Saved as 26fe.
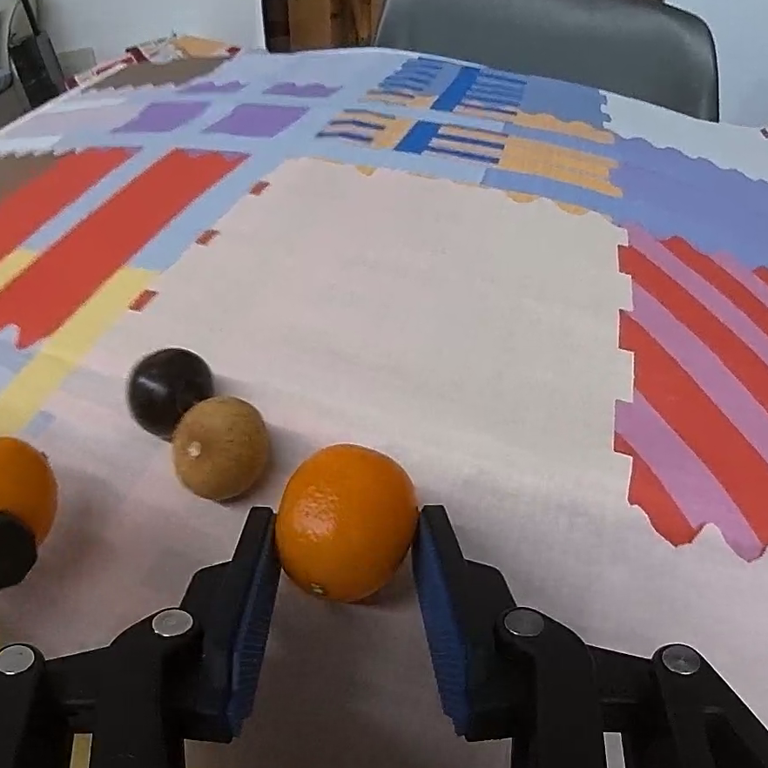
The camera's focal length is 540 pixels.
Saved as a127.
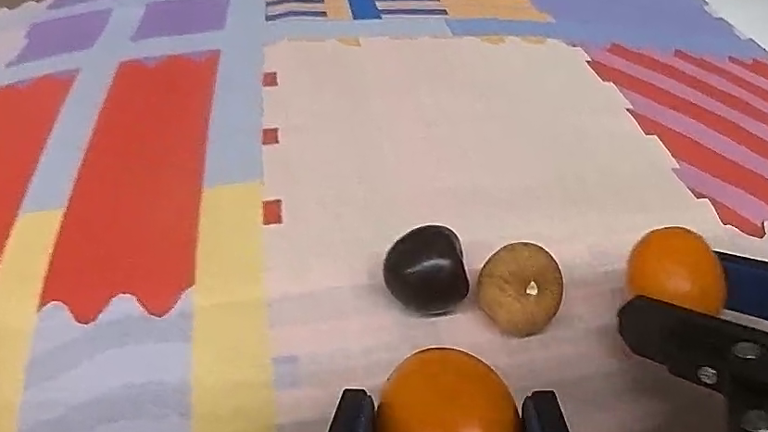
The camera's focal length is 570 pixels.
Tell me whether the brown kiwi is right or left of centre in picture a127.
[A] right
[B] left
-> A
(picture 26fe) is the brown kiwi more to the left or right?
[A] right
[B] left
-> B
